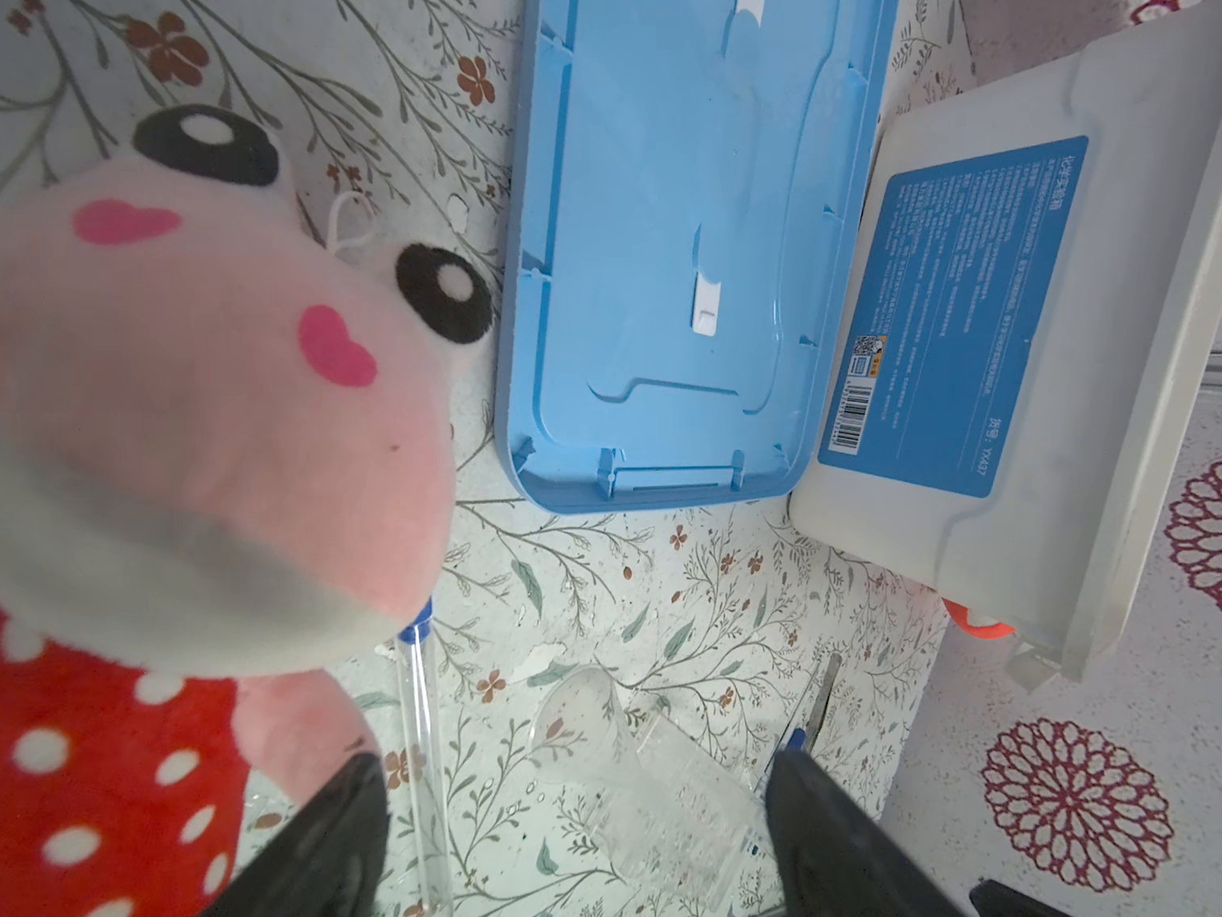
Using a camera-centered coordinate system with x forward, y left, z up, where is the blue lid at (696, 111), in centimetres?
Answer: [25.0, -5.3, 15.9]
Determine the 3D coordinates of the pink plush in the camera frame, defined as x forward, y left, z up, and express them in centimetres.
Answer: [8.7, 6.9, 1.2]
Assuming the axes x forward, y left, z up, what is the location of the blue printed label in centimetres relative to the camera?
Answer: [31.0, -22.7, 14.0]
